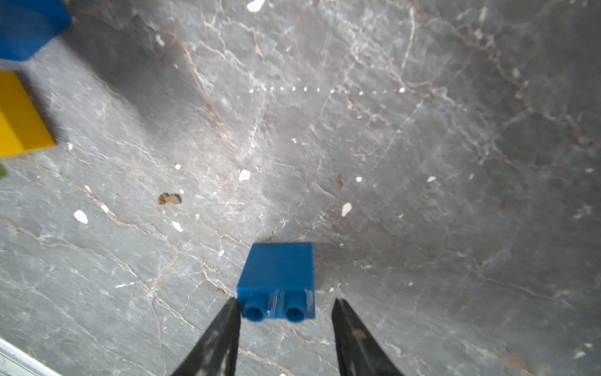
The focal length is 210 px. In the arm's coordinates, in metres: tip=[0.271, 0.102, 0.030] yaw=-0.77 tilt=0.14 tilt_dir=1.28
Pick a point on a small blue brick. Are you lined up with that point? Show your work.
Small blue brick: at (276, 270)
Going straight down, the gripper lands at: (290, 309)
Error right in the picture: about -0.007 m
Error up in the picture: about 0.016 m
Picture right, in the arm's axes = (cos(yaw), sin(yaw)) = (cos(-0.77), sin(-0.77)) = (0.718, -0.696)
Picture up, in the arm's axes = (-sin(yaw), cos(yaw)) = (0.696, 0.718)
Move = error right * picture right + error up * picture up = -0.007 * (0.718, -0.696) + 0.016 * (0.696, 0.718) = (0.006, 0.016) m
Target = tip + move = (0.271, 0.102) + (0.006, 0.016) = (0.277, 0.118) m
Length of the move = sqrt(0.006^2 + 0.016^2) = 0.017 m
Lined up (within 0.02 m)? 0.017 < 0.02, so yes
